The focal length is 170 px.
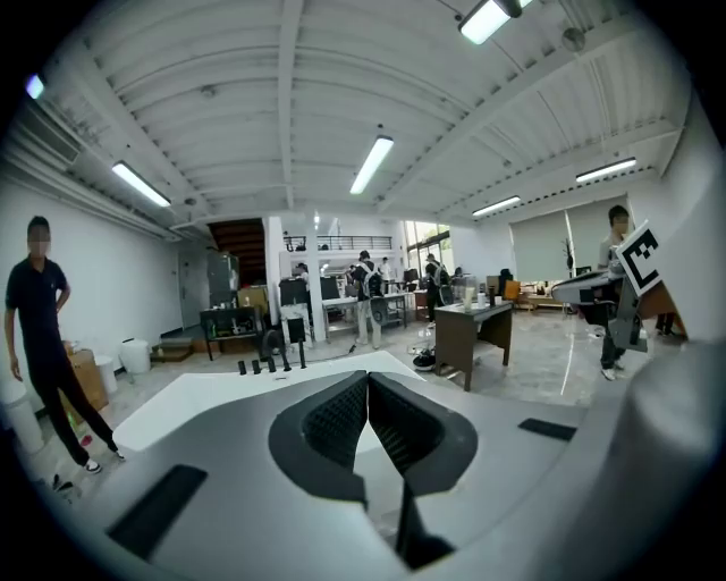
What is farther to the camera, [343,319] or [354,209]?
[343,319]

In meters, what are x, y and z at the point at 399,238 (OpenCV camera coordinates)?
(1.070, -1.483, 5.010)

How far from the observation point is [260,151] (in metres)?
1.584

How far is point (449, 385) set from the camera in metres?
1.381

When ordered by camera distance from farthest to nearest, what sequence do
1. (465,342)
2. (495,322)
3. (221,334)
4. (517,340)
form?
(221,334)
(517,340)
(495,322)
(465,342)

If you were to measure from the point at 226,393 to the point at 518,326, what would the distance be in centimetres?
413.3

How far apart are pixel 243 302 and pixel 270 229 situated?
1.538 meters

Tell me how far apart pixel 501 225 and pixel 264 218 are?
604.8 centimetres

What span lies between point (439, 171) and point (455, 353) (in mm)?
2696

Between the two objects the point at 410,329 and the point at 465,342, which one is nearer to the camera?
the point at 465,342

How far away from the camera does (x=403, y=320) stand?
3.753 metres

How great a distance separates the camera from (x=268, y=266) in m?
3.133

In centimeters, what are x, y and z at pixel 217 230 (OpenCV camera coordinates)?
(-310.0, -120.5, 287.1)

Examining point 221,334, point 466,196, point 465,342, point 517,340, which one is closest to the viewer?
point 465,342

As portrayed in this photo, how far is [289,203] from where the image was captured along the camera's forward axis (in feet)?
8.894

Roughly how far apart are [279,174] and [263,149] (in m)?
0.541

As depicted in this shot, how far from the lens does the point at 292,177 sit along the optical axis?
89.29 inches

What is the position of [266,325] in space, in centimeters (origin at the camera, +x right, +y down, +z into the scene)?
(-197.7, 74.9, 314.2)

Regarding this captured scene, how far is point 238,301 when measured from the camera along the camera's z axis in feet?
9.271

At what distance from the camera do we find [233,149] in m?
1.395

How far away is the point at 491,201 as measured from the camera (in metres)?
3.216

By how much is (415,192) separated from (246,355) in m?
4.375
